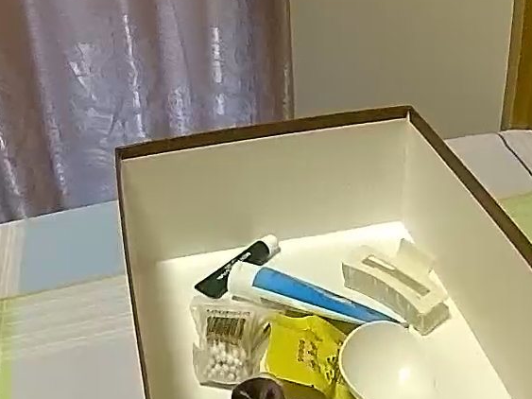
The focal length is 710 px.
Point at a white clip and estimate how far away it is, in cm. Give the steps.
Pixel: (399, 286)
Edge pixels: (354, 249), (451, 309)
Span in pixels = √((451 − 354)² + (309 − 249)²) = 114 px
Actual span ≈ 8.8 cm
Depth = focal length × actual span / span in pixels = 710 × 8.8 / 114 = 54.8 cm
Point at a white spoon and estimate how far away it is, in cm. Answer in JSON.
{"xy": [388, 365], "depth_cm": 45.8}
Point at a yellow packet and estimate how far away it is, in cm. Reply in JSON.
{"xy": [303, 352], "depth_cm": 46.2}
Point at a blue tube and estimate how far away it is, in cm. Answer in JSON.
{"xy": [299, 293], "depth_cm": 51.2}
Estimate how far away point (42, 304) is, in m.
0.566
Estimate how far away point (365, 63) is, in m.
1.078
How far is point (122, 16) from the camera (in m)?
1.367
